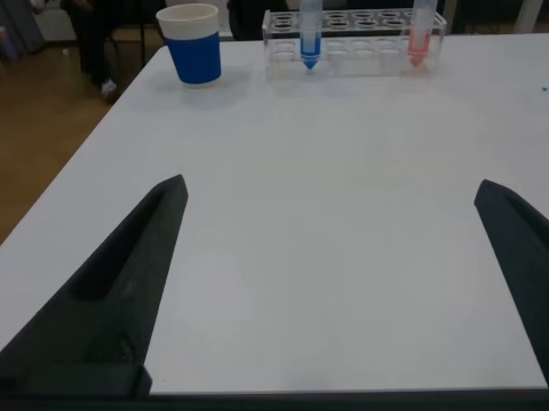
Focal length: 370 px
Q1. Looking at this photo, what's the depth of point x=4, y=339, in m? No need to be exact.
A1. roughly 0.25 meters

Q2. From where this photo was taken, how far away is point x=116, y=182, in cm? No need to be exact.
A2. roughly 37 centimeters

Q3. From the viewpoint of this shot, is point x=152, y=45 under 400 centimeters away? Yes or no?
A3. yes

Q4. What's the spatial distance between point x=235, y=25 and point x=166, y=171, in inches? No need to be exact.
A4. roughly 45 inches

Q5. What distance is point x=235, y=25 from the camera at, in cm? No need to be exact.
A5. roughly 133 centimeters

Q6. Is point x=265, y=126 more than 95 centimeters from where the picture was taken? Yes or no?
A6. no

